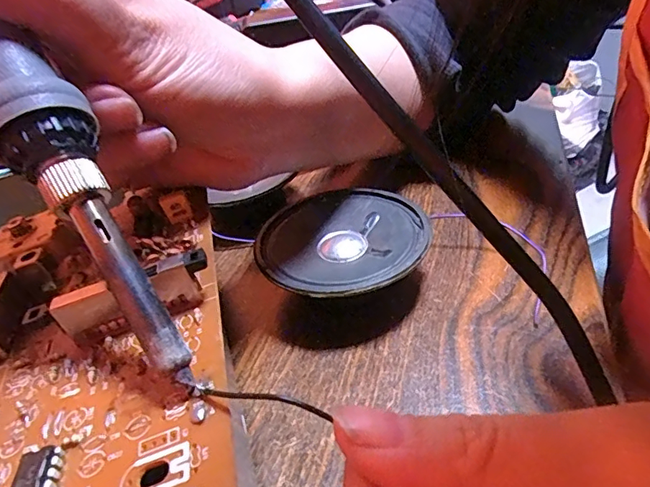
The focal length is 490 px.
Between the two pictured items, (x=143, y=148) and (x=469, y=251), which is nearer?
(x=143, y=148)

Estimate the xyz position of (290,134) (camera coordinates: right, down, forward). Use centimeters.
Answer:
(-1.2, -3.9, 17.8)

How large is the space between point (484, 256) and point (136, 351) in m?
0.16

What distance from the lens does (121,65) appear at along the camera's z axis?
0.437ft

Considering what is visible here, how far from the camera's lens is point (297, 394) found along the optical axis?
175 mm

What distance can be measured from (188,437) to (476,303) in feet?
0.44

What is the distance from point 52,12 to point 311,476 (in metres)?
0.14

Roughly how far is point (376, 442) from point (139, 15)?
0.12 m

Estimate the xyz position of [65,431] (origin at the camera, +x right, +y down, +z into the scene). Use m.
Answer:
(-0.055, 0.040, 0.107)

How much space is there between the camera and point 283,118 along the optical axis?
0.17 metres

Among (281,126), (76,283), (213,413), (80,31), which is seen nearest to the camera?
(213,413)

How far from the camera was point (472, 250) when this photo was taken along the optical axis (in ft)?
0.74

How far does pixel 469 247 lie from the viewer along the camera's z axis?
227mm

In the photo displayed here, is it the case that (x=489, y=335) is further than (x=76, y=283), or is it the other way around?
(x=489, y=335)

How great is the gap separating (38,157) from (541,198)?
8.83 inches

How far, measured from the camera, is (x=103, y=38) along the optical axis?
12.7 cm

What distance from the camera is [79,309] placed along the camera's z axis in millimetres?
124

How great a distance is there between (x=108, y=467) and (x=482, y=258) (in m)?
0.17

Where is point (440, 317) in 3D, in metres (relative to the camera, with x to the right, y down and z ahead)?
(0.046, 0.030, 0.194)

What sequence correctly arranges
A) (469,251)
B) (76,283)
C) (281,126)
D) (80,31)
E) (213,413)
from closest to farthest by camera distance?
(213,413), (80,31), (76,283), (281,126), (469,251)

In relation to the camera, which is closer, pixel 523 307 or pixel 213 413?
pixel 213 413

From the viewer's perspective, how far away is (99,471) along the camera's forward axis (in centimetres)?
9.7

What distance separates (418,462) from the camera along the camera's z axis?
0.08m
